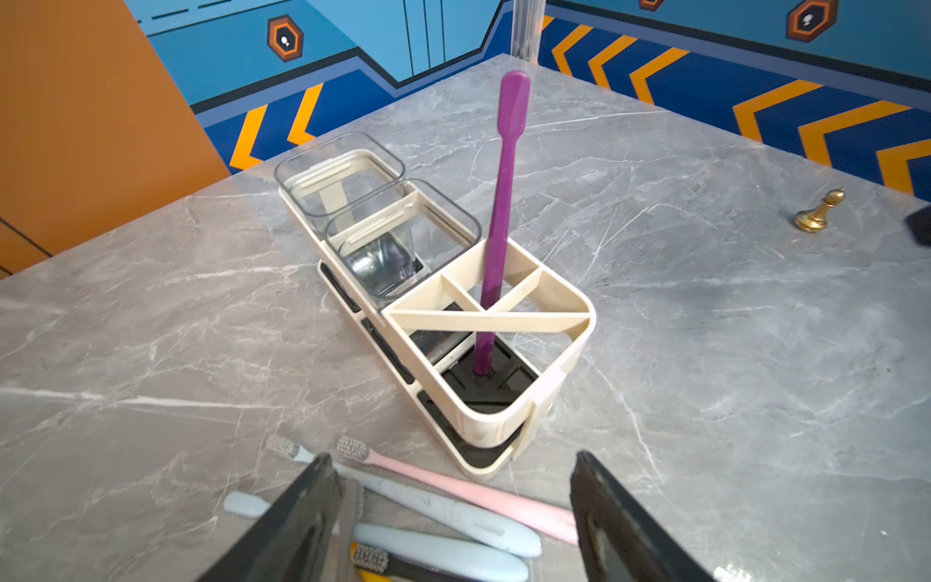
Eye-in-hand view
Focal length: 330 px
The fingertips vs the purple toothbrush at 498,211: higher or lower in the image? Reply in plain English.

In the image, the fingertips appear lower than the purple toothbrush at 498,211.

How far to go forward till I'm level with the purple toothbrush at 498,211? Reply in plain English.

Moving straight along its axis, the tool tip reaches the level of the purple toothbrush at 498,211 after 10.3cm.

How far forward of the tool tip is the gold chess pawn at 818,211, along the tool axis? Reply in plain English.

The gripper's remaining advance to be level with the gold chess pawn at 818,211 is 25.6cm.

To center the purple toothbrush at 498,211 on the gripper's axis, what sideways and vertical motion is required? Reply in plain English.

Aligning the claw with the purple toothbrush at 498,211 in gripper coordinates takes 2.2cm right and 4.4cm up.

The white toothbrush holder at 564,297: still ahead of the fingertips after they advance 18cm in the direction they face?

No

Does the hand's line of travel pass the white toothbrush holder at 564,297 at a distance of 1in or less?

No

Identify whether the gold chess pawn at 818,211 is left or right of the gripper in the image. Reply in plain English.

Relative to the end effector, the gold chess pawn at 818,211 falls on the right.

